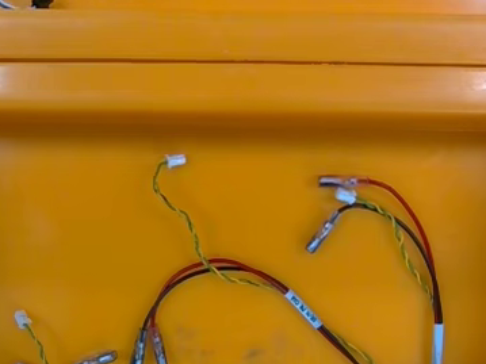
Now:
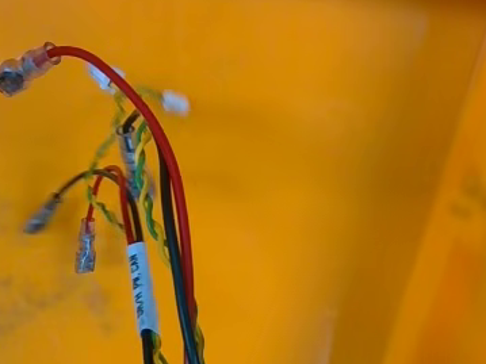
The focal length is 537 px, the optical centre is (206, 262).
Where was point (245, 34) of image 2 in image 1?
[367, 190]
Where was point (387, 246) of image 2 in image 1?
out of view
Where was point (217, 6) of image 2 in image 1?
[345, 173]
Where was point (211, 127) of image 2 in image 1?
[347, 260]
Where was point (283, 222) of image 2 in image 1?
[411, 326]
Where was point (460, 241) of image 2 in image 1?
out of view
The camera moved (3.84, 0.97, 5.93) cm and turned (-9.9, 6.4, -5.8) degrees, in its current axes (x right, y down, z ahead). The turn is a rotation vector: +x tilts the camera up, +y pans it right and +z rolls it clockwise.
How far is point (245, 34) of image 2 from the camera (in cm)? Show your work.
In image 1: (367, 190)
Lens distortion: small
With the camera's turn undone = (367, 190) rotated by (9.9, -6.4, 5.8) degrees = (319, 110)
Disparity in y = 110 - 34 = 76 px
Pixels from centre = 110 - 262 = -152 px
Depth = (focal length * move down - pixels from centre * move ahead) / disparity = (537 * 0.97 - (-152) * 5.93) / 76 = (520.89 - (-901.36)) / 76 = 1422.25 / 76 = 18.7 cm
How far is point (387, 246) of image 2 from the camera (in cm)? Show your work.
In image 1: out of view, so can't triangulate
Depth by eye: about 22.1 cm
